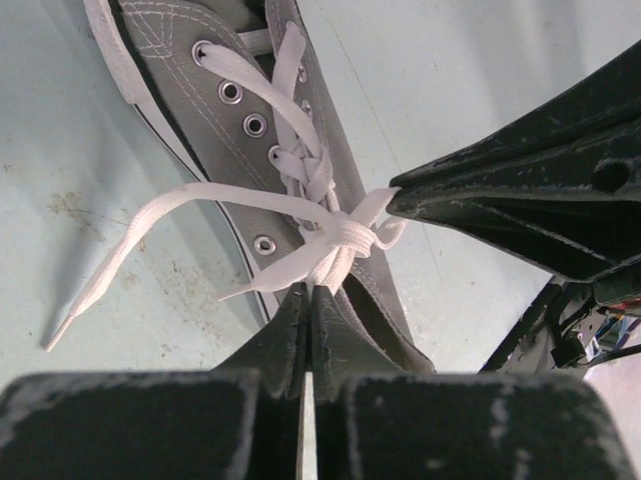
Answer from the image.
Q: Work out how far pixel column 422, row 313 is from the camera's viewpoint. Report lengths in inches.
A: Measured from the camera, pixel column 422, row 313 is 12.0 inches away.
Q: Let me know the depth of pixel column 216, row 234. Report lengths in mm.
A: Looking through the camera, pixel column 216, row 234 is about 213 millimetres away.
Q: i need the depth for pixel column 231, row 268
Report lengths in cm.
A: Pixel column 231, row 268 has a depth from the camera of 21.9 centimetres.
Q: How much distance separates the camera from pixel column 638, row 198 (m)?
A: In camera coordinates, pixel column 638, row 198 has a depth of 0.104 metres.
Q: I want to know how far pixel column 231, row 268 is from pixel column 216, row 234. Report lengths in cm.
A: The vector from pixel column 231, row 268 to pixel column 216, row 234 has a length of 1.9 centimetres.
